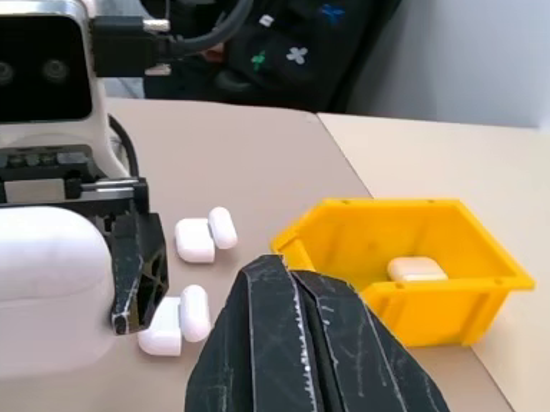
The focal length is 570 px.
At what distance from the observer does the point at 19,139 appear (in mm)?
198

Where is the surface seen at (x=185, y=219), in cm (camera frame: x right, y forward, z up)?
(-8.2, 51.2, -1.3)

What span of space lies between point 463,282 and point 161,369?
0.738ft

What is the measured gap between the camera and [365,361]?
0.066 meters

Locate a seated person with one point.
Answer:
(288, 13)

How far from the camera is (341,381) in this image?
0.206 feet

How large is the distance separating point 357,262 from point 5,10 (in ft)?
1.246

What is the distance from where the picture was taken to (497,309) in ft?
1.417

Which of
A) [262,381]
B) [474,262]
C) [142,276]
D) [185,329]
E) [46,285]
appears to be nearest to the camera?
[262,381]

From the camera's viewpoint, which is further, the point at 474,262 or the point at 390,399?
the point at 474,262

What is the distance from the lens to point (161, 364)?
38.9 centimetres

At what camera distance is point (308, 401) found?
0.194ft

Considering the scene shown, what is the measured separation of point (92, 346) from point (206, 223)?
0.388 metres

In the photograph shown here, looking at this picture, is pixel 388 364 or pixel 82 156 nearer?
pixel 388 364

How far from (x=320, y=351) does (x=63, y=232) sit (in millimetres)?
63

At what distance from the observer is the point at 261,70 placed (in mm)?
1081

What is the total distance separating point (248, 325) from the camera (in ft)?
0.230

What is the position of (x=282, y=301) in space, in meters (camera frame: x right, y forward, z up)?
(0.001, 0.074, -0.013)
